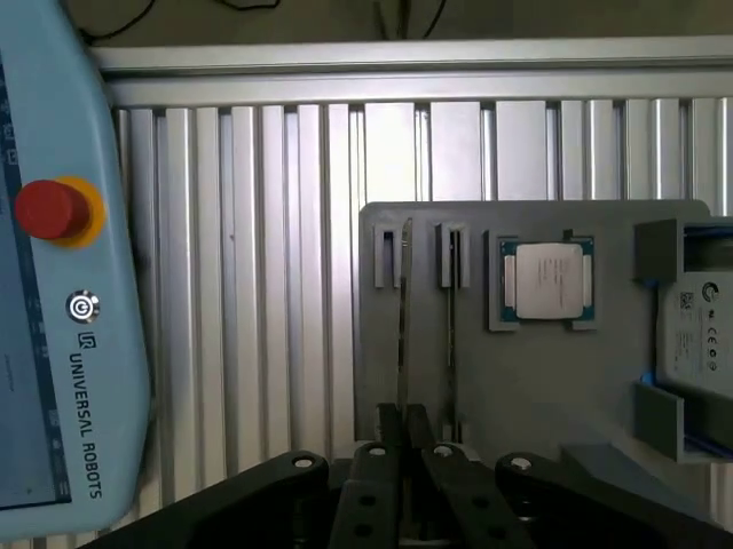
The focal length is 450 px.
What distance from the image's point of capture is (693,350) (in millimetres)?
231

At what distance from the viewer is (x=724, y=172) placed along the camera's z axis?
10.65 inches

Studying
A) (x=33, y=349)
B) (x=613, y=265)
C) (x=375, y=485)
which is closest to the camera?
(x=375, y=485)

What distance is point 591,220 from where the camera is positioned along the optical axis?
26.4 centimetres

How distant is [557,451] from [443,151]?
0.191 m

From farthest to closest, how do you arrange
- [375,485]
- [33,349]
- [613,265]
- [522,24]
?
[522,24], [613,265], [33,349], [375,485]

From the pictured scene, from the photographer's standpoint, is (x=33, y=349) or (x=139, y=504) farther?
(x=139, y=504)

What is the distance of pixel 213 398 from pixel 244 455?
40mm

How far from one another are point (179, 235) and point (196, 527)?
224mm

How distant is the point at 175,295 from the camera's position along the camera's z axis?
272 millimetres

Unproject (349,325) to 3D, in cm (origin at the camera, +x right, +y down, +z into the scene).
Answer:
(-0.9, 2.7, 27.1)

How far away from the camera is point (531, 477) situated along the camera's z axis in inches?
3.73

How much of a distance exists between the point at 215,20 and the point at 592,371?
1222 mm

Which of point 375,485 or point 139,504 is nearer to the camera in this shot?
point 375,485

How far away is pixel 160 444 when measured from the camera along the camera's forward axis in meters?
0.272

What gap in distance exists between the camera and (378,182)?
27.1 centimetres

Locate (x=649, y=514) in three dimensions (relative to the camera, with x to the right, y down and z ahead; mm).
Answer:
(51, 42, 80)

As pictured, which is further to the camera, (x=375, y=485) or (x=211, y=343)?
(x=211, y=343)

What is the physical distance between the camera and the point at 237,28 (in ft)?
3.675

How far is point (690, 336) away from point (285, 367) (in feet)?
0.730

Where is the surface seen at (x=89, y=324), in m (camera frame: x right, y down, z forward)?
(-0.145, 0.024, 0.235)

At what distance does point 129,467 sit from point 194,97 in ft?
0.708

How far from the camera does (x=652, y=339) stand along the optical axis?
265 millimetres
